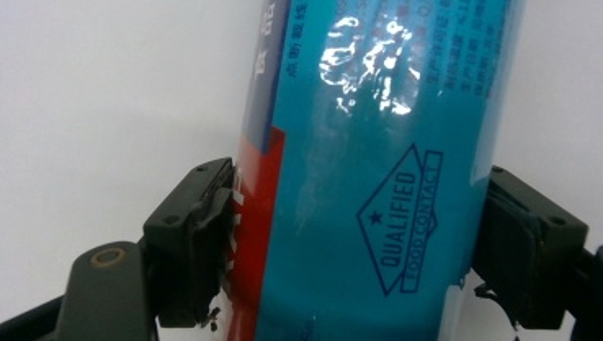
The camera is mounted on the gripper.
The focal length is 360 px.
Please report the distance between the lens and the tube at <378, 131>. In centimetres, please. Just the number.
5.9
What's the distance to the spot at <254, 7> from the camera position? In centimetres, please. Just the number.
12.6
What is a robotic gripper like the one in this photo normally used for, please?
It is normally used for grasping and holding objects so they can be moved.
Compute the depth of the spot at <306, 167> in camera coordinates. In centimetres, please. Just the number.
6.2
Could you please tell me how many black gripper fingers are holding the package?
Two black gripper fingers are holding the package.
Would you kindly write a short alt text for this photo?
Black gripper holding a shiny blue and red package
